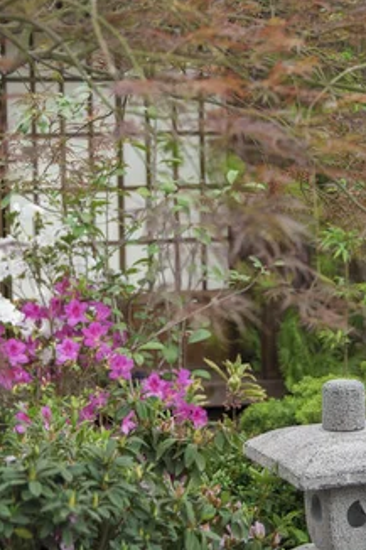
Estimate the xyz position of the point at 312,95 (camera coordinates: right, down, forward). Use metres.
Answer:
(0.27, -0.37, 2.55)

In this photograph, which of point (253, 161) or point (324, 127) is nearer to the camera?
point (324, 127)

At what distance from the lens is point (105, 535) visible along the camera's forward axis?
2.78m

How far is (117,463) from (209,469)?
6.87ft

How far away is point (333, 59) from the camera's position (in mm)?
2996

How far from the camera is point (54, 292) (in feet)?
15.9

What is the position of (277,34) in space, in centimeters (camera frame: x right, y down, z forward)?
(16, -42, 214)

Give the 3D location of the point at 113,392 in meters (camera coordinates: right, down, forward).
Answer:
(-0.24, 0.41, 4.32)

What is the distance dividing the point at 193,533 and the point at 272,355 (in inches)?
210

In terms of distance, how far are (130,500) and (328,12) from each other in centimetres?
124

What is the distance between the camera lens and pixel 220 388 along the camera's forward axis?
8170mm

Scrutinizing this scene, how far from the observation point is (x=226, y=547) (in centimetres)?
316

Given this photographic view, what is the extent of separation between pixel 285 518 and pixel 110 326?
0.99 metres

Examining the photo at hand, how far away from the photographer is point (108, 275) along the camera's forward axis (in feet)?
15.7

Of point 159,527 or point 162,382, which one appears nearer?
point 159,527

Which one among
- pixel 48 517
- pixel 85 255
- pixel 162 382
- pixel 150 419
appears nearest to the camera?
pixel 48 517

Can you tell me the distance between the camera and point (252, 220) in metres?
2.12

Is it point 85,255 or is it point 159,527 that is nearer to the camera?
point 159,527

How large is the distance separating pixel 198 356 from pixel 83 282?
3.37 meters

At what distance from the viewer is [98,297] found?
15.7ft

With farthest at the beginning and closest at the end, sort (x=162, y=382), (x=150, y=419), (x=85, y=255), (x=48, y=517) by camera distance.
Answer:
(x=85, y=255), (x=162, y=382), (x=150, y=419), (x=48, y=517)

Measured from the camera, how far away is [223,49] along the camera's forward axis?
2.31 m

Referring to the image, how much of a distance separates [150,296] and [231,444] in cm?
133
